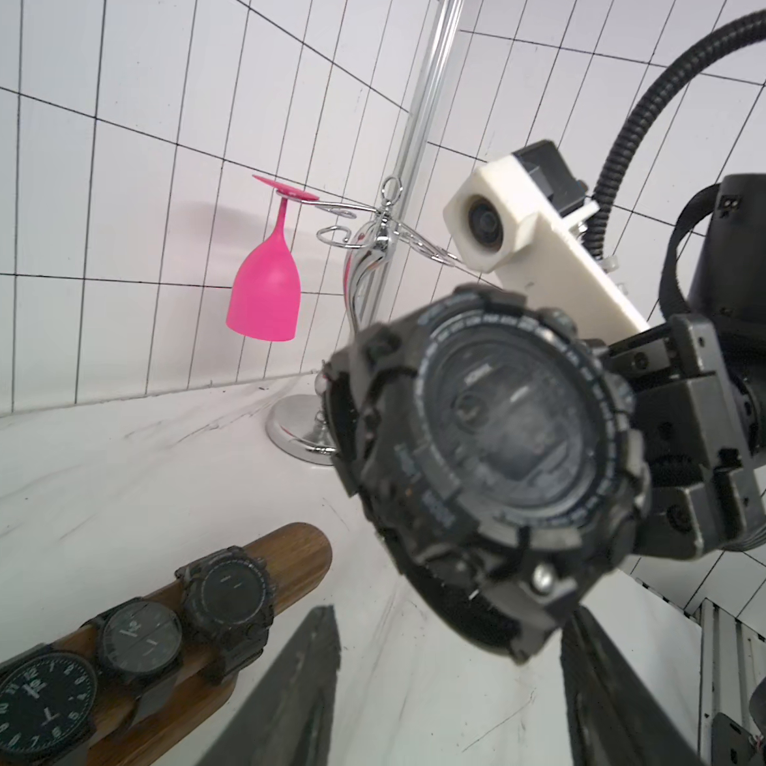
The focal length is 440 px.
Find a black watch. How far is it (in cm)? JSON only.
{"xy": [230, 596], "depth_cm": 26.2}
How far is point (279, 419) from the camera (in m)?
0.582
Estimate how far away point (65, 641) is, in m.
0.214
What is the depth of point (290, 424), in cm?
58.5
